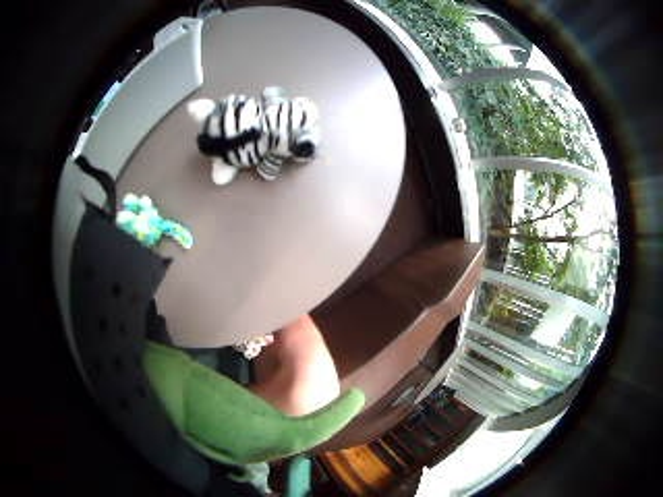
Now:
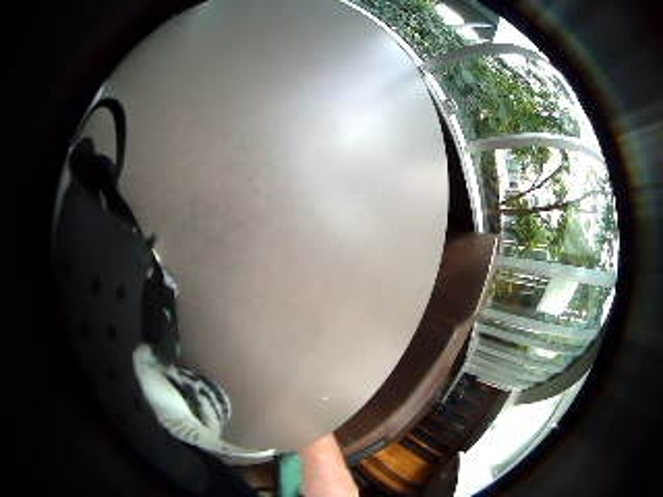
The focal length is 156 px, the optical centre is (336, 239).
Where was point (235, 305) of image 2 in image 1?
[296, 193]
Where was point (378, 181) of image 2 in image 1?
[351, 167]
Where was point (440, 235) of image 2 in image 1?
[390, 196]
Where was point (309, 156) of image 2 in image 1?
[327, 156]
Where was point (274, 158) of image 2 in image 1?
[316, 155]
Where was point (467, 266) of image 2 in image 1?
[450, 263]
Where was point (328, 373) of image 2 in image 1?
[318, 240]
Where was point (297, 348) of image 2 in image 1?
[309, 218]
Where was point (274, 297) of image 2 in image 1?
[308, 194]
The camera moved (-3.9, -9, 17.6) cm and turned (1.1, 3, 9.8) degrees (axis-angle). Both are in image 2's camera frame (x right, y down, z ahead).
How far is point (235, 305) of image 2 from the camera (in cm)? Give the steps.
Match in image 1: (296, 193)
Lens distortion: too large to triangulate
Depth: about 6.5 cm
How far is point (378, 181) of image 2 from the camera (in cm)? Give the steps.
Match in image 1: (351, 167)
Lens distortion: small
Corrected for the turn = (351, 167) rotated by (-1.1, -3, -9.8) degrees = (331, 170)
Parallax in x = 331 - 378 = -47 px
Pixels from centre = 331 - 336 = -5 px
Depth = (focal length * move right - pixels from centre * move ahead) / parallax = (156 * (-3.9) - (-5) * 17.6) / (-47) = (-608.4 - (-88)) / (-47) = -520.4 / (-47) = 11.1 cm
